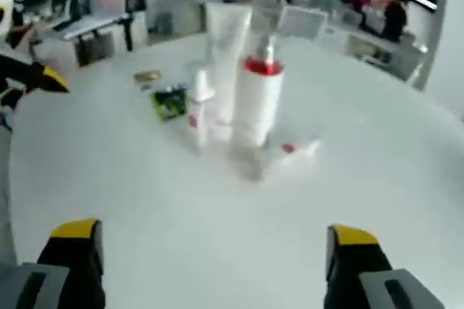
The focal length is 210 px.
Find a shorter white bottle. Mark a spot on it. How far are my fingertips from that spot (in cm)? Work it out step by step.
Where the fingertips would meet: pixel (233, 215), depth ≈ 12.8 cm
Shorter white bottle: pixel (199, 112), depth ≈ 24.4 cm
Forward = object depth - fingertip depth = 24.4 - 12.8 = 11.6 cm
Right of the fingertips ≈ -3.0 cm
Down from the fingertips ≈ -7.6 cm
Straight-line distance = √(forward² + right² + down²) = √(11.6² + (-3.0)² + (-7.6)²) = 14.2 cm
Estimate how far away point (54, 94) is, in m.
0.44
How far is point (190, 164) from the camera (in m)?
0.27
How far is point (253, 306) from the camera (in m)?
0.13
